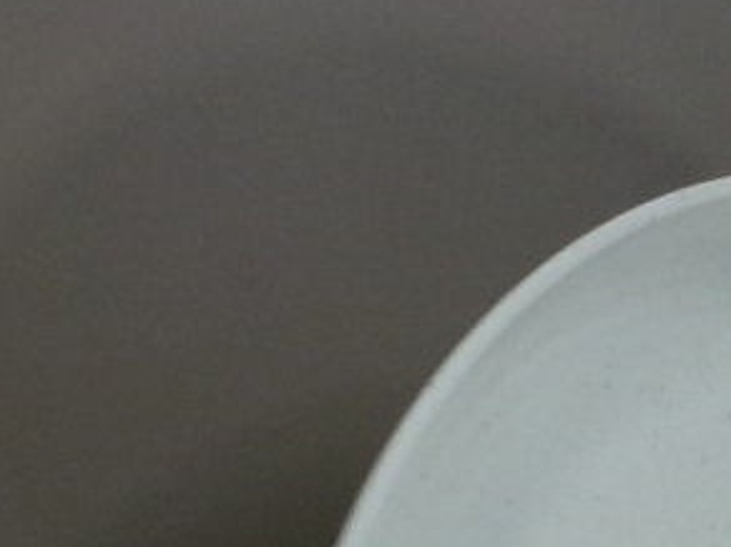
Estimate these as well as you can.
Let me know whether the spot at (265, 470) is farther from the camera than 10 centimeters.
Yes.
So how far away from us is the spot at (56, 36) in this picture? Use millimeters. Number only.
228
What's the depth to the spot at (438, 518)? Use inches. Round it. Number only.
8
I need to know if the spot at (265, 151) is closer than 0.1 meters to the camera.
No.
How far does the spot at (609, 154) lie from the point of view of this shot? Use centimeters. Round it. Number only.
27
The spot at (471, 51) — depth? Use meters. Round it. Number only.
0.26
